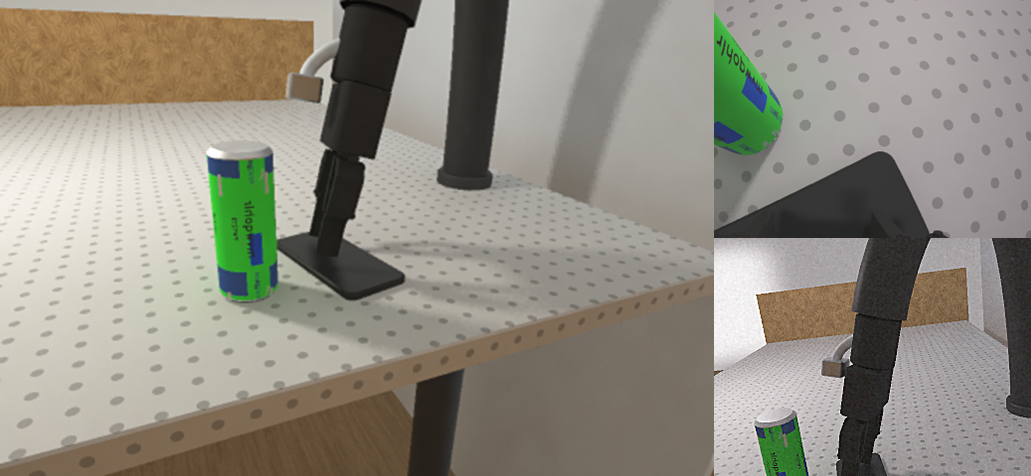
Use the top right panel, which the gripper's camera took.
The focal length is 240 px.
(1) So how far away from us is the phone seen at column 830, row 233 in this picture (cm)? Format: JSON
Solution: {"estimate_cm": 13.2}
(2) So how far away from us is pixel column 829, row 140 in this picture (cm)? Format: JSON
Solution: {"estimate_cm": 16.0}
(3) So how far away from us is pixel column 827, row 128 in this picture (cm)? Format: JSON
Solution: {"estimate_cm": 16.3}
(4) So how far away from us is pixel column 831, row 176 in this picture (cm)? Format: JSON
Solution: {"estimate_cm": 14.4}
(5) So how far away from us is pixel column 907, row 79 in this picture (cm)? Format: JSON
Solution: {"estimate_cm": 18.1}
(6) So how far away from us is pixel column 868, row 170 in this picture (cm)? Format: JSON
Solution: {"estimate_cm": 14.7}
